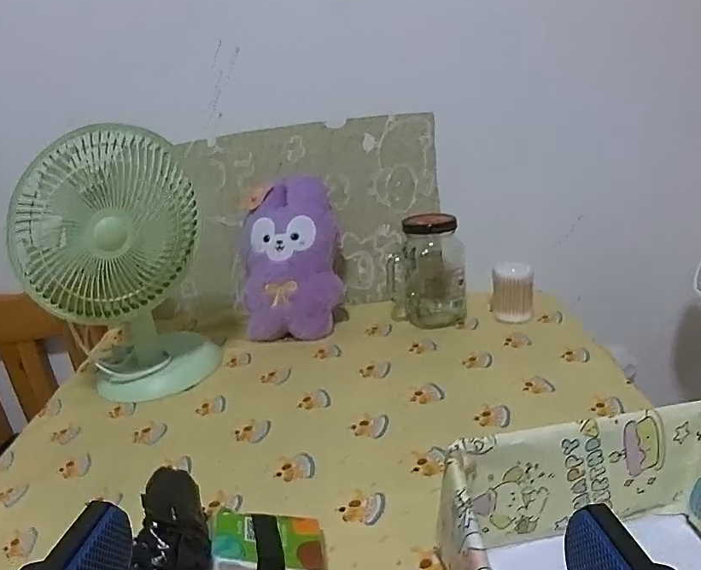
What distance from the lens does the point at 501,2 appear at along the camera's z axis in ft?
2.196

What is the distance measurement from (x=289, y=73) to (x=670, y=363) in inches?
31.96

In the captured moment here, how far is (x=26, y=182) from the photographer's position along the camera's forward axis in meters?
0.450

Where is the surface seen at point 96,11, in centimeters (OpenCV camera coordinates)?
(-38.4, -43.6, 66.7)

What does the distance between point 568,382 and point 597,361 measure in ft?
0.214

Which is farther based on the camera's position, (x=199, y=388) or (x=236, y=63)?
(x=236, y=63)

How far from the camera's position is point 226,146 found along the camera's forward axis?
29.19 inches

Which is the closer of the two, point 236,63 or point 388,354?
point 388,354

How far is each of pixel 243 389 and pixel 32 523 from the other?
0.284 m

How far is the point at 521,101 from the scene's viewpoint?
0.715 meters

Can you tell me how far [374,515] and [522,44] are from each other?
66.1 cm

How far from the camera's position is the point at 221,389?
0.592 metres

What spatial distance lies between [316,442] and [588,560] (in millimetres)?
400

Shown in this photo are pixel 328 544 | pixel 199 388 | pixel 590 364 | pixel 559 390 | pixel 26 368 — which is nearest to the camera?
pixel 328 544

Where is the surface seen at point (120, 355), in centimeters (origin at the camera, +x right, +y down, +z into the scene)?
(-30.4, 8.6, 64.6)

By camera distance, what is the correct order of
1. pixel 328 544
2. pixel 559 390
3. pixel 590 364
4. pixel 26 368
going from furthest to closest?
pixel 26 368 → pixel 590 364 → pixel 559 390 → pixel 328 544

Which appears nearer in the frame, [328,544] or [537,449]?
[537,449]

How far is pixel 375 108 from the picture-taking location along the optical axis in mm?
725

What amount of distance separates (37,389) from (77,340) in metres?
0.158

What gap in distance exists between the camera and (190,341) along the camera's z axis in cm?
68.9

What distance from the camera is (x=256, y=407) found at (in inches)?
21.39

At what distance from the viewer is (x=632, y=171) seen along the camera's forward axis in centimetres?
73.9

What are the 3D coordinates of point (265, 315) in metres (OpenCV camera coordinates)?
(-0.114, 0.040, 0.698)
